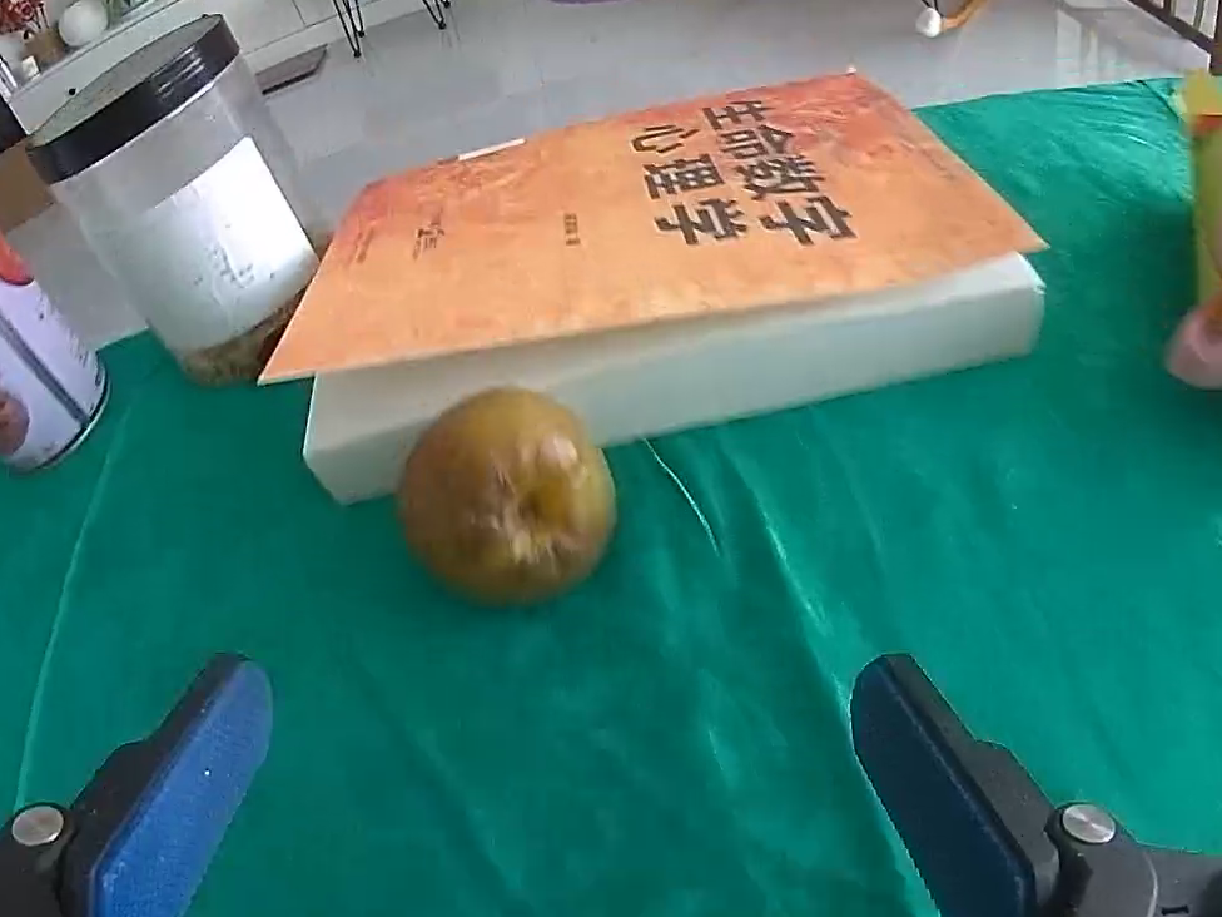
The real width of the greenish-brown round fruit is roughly 1.8 inches.
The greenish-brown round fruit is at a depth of 6.3 inches.
